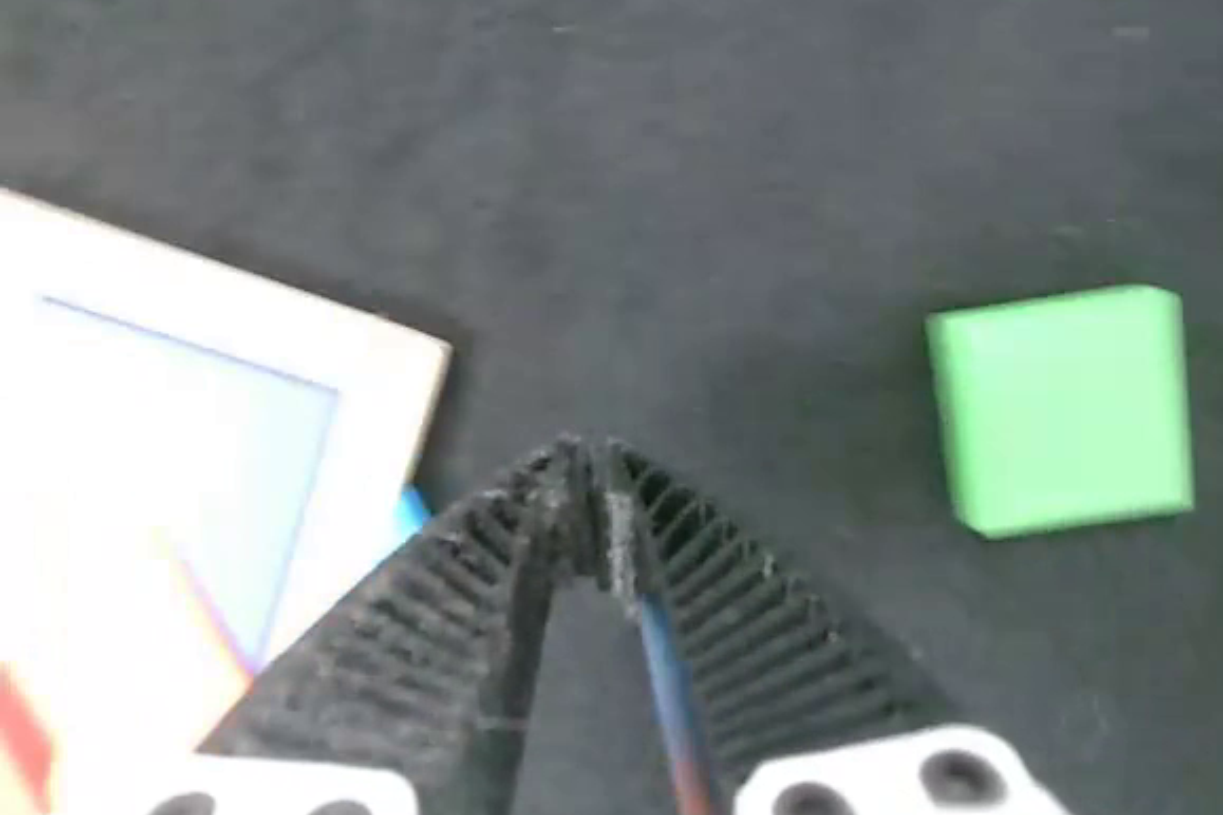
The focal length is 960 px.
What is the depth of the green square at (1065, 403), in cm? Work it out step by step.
Physical span: about 3.7 cm
Edge pixels: (1051, 296), (1082, 526)
Span in pixels = sqrt((1082 - 1051)^2 + (526 - 296)^2) = 232 px
Distance from the camera = focal length * physical span / span in pixels = 960 * 3.7 / 232 = 15.3 cm
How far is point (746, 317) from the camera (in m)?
0.156
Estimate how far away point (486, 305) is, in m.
0.153
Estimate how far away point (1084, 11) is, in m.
0.155
